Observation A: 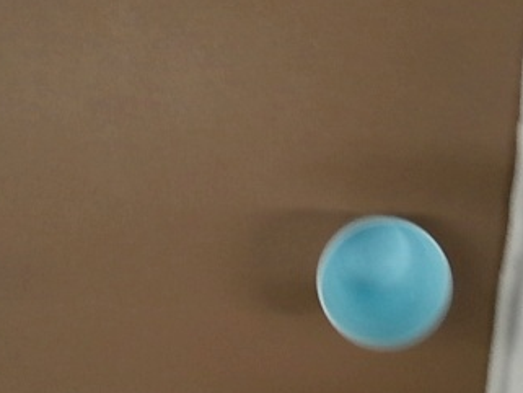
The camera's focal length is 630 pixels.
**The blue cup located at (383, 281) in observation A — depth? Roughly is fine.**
Roughly 42 centimeters

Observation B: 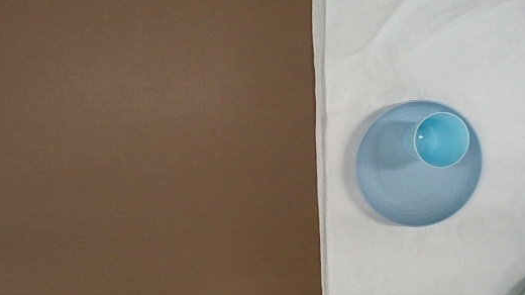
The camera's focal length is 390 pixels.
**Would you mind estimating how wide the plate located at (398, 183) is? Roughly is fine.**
Roughly 20 centimeters

